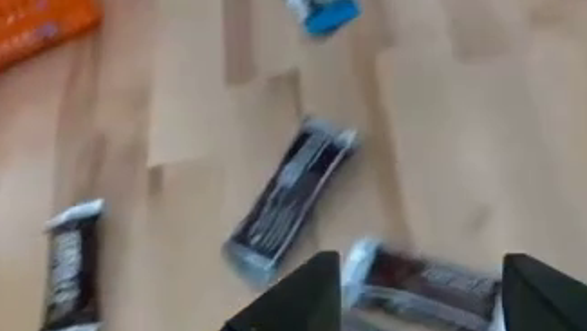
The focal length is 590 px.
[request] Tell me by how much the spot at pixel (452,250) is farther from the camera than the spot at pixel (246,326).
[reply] around 18.1 centimetres
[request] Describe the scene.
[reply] A blurry view looks down on a light wooden surface with several small wrapped bars scattered across it. Three of the bars are dark with pale or clear ends, while an orange item and a blue one are partly visible at the top. Two black gripper fingers reach in from the bottom edge.
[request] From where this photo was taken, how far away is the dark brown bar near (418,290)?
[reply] around 24.2 centimetres
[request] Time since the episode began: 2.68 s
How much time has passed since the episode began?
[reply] 2.68 s have passed since the episode began.
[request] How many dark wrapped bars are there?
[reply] There are three dark wrapped bars.
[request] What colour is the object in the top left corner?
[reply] Orange
